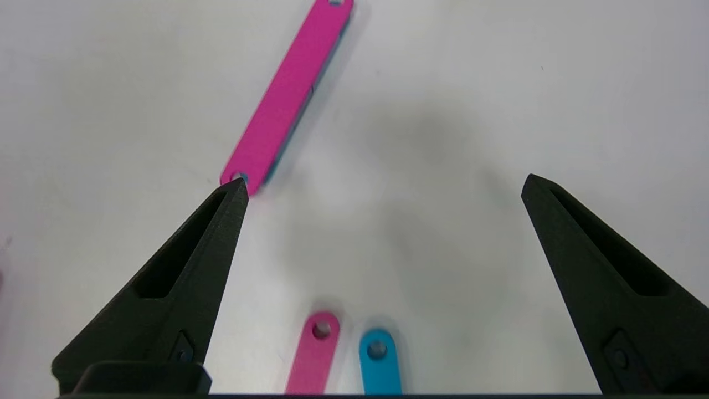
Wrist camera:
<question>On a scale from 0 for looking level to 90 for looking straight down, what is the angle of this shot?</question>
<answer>80°.</answer>
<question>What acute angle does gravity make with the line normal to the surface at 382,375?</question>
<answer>2°.</answer>
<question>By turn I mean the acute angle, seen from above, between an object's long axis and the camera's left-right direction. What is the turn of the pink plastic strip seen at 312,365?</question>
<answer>75°.</answer>
